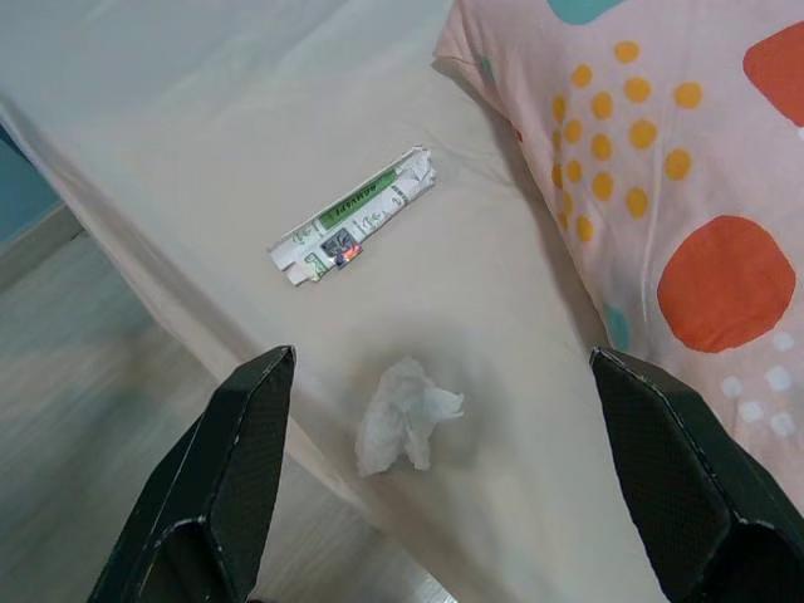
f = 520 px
Given the crumpled tissue and the wrapper, return the one farther from the camera.
Answer:
wrapper
how long is the wrapper
(in cm) Round it. Digits only.
Answer:
14
